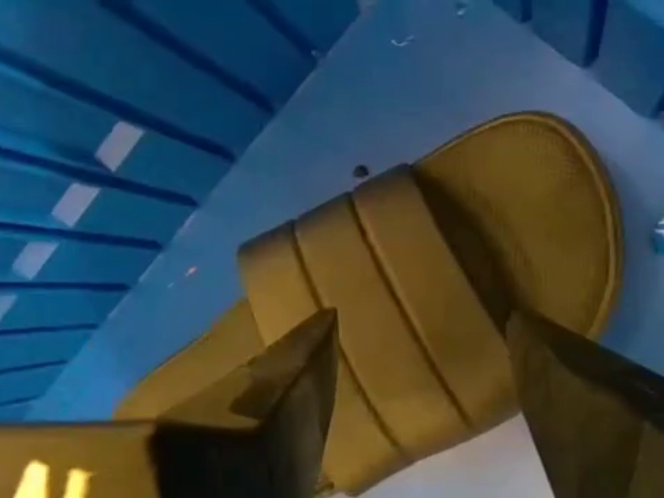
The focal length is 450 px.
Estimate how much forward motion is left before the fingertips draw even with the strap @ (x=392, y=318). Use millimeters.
30
